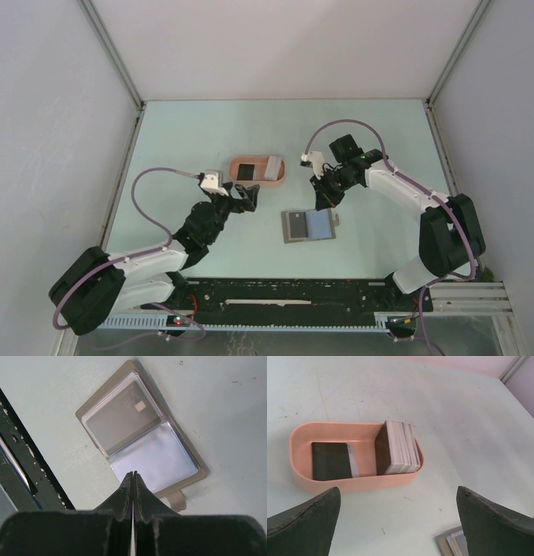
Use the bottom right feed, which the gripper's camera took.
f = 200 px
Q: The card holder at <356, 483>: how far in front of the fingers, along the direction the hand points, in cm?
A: 7.0
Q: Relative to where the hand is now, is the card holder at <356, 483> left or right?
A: left
